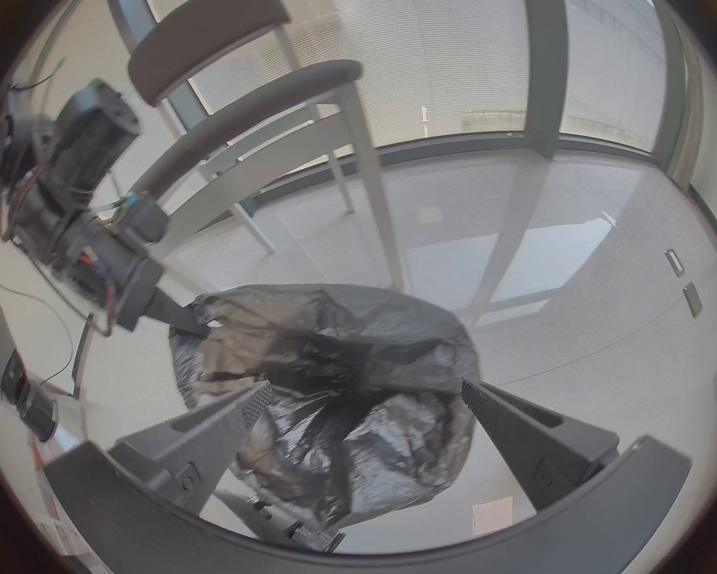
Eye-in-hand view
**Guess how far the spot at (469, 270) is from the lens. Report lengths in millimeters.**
Maybe 463 mm.

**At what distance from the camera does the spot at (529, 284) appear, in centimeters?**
Approximately 39.2 cm.

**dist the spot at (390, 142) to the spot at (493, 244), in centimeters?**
Looks like 67.6 cm.

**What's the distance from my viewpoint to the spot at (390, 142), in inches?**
Its depth is about 31.4 in.

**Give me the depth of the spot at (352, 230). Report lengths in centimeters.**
That's 65.1 cm.

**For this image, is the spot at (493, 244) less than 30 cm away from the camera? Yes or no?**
No

